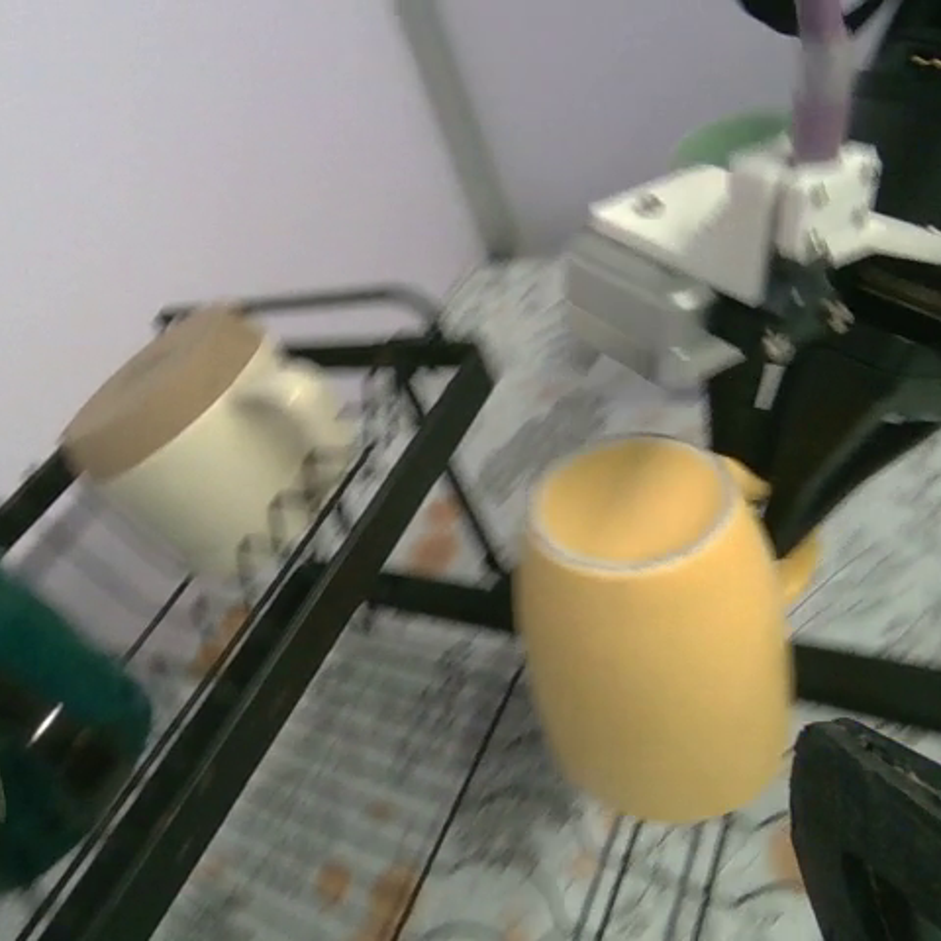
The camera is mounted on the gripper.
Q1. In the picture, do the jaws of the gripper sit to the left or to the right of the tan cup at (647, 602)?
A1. left

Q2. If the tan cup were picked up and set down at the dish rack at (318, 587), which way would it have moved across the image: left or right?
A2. left

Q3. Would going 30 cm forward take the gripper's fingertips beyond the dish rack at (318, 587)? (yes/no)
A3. Yes

